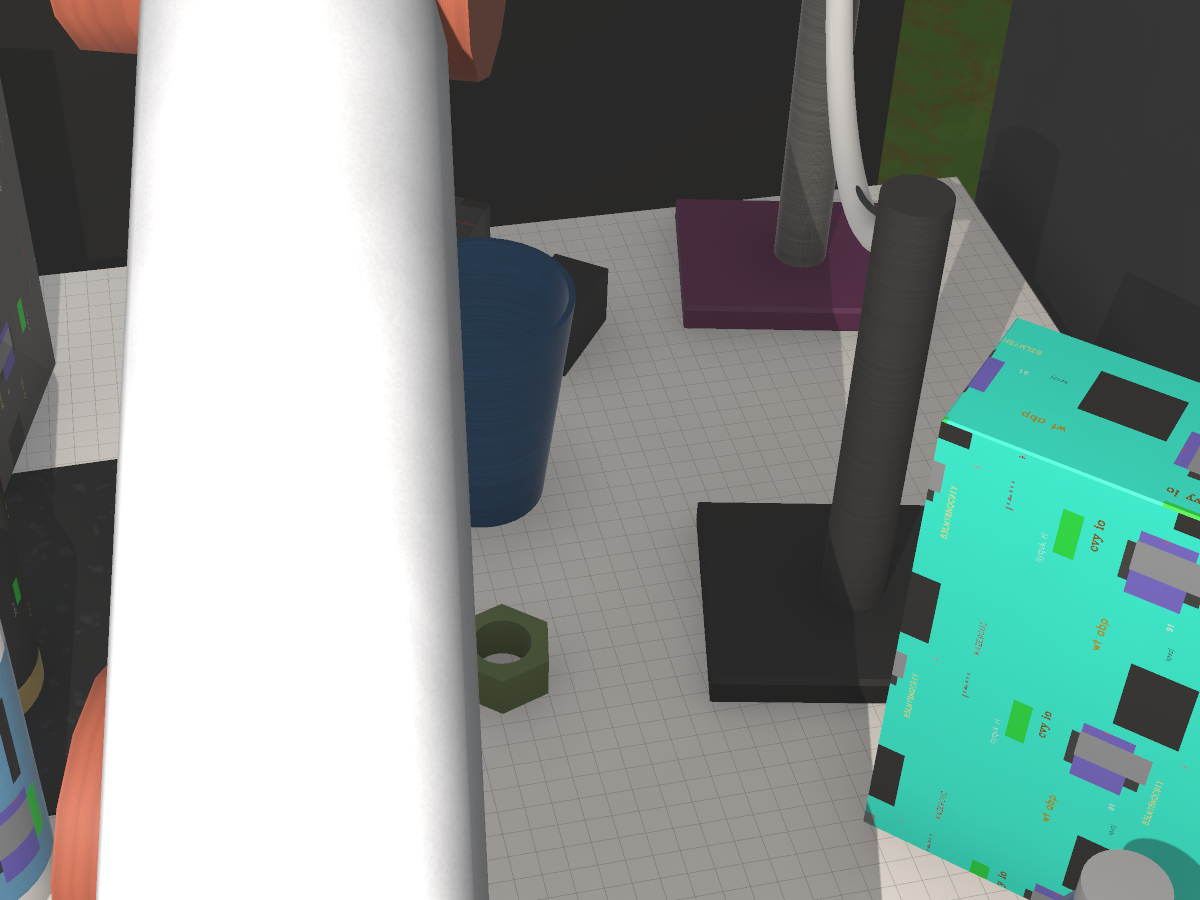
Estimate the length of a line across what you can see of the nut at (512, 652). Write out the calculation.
True size ≈ 4.4 cm
Opposite edges: (510, 607), (515, 707)
Size in pixels = √((515 − 510)² + (707 − 607)²) = 100 px
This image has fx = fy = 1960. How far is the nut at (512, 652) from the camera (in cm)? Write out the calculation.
Depth = focal length × true size / size in pixels = 1960 × 4.4 / 100 = 86.2 cm
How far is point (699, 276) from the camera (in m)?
1.028
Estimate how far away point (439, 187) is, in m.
0.418
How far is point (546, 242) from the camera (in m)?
1.072
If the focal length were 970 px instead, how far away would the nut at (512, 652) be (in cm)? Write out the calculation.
Depth = focal length × true size / size in pixels = 970 × 4.4 / 100 = 42.7 cm
